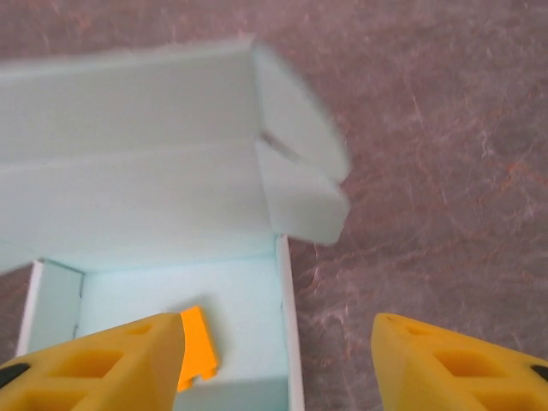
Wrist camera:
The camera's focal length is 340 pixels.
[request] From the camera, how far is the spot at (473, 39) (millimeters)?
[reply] 311
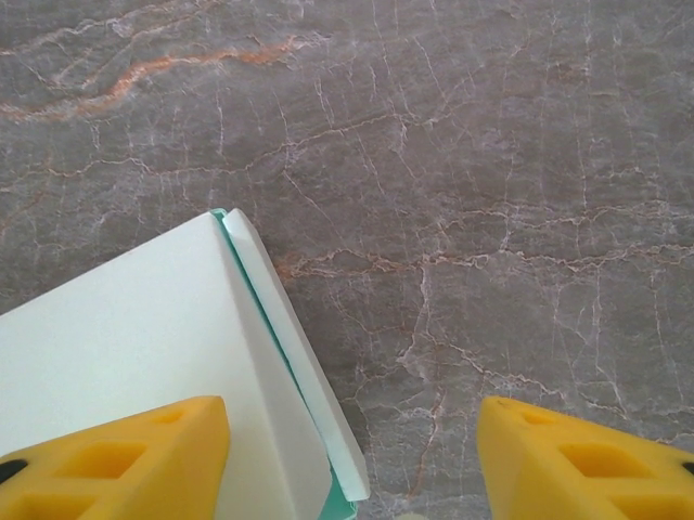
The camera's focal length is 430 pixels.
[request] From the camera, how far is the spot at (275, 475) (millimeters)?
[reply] 100
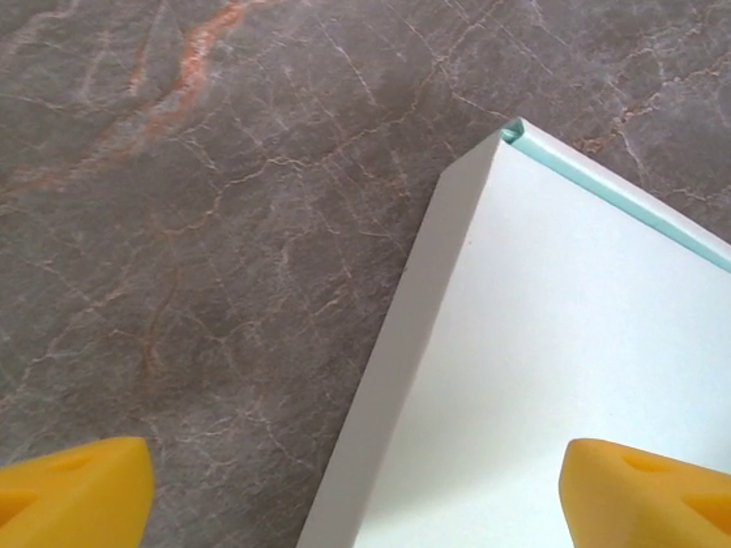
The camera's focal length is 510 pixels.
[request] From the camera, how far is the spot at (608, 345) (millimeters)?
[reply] 135
